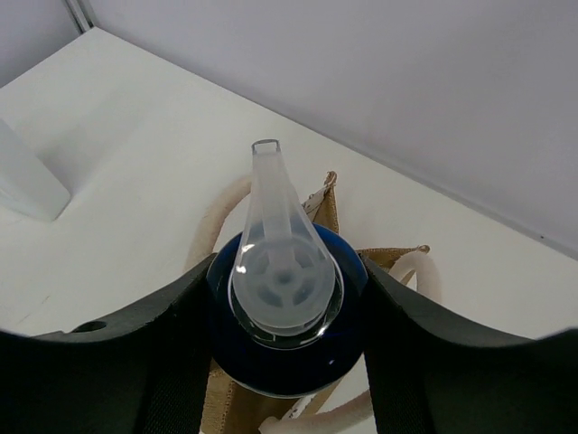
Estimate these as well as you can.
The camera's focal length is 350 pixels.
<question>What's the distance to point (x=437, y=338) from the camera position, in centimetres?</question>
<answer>6.4 cm</answer>
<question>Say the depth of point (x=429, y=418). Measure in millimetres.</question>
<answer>70 mm</answer>
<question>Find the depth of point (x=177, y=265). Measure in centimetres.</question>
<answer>41.2 cm</answer>
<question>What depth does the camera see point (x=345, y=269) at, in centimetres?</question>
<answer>11.3 cm</answer>
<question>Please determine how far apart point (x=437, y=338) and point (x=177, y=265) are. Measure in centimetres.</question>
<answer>38.6 cm</answer>
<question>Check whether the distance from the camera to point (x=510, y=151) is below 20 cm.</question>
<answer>No</answer>
